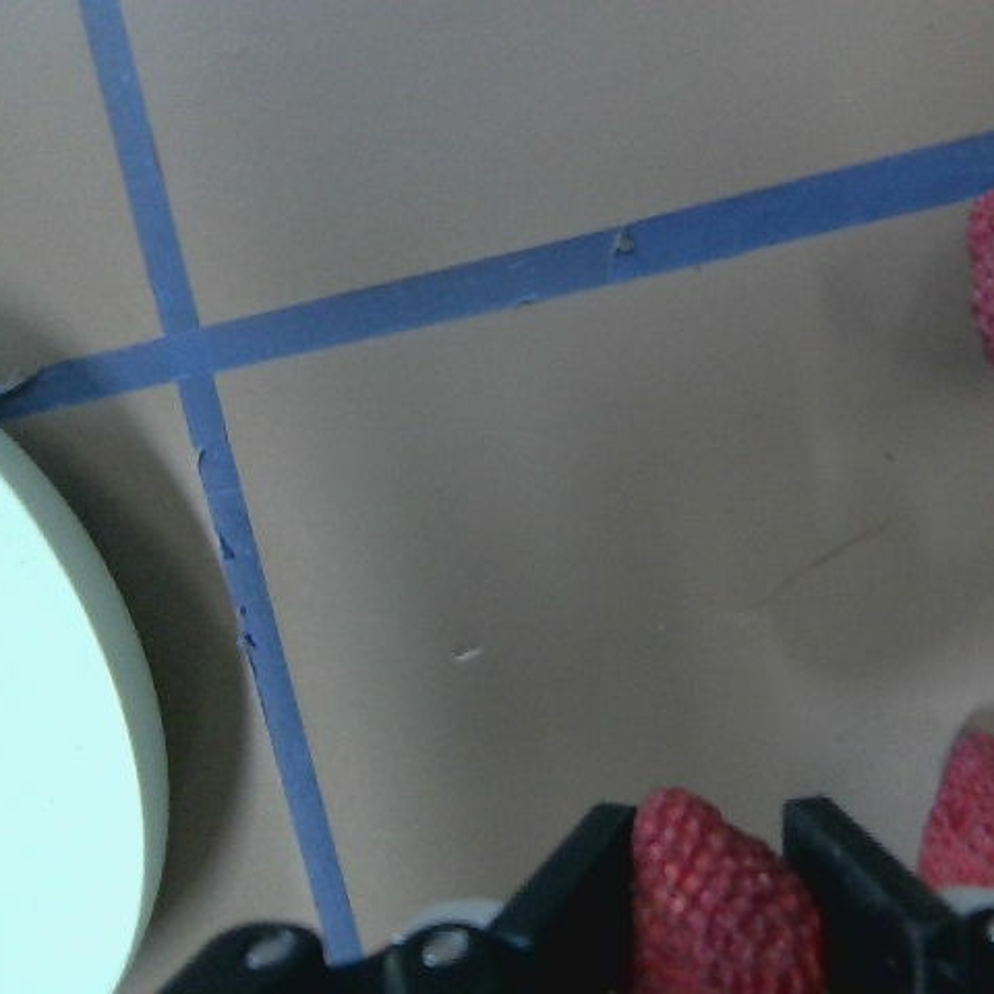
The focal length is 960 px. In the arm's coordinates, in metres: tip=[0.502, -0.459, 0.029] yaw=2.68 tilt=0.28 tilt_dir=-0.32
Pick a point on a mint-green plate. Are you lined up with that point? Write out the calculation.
Mint-green plate: at (69, 785)
Going straight down, the gripper lands at: (709, 846)
Offset right in the image: about -0.164 m
Offset up in the image: about -0.018 m (measured in the arm's xy plane; from this camera angle, the point appears above the landing spot)
Image right, in the arm's axes = (cos(yaw), sin(yaw)) = (cos(2.68), sin(2.68)) = (-0.895, 0.445)
Image up, in the arm's axes = (-sin(yaw), cos(yaw)) = (-0.445, -0.895)
Move = offset right * image right + offset up * image up = -0.164 * (-0.895, 0.445) + (-0.018) * (-0.445, -0.895) = (0.155, -0.057) m
Target = tip + move = (0.502, -0.459) + (0.155, -0.057) = (0.657, -0.516) m
Distance to move = sqrt(0.155^2 + (-0.057)^2) = 0.165 m
Lined up (within 0.02 m)? 0.165 >= 0.02, so no
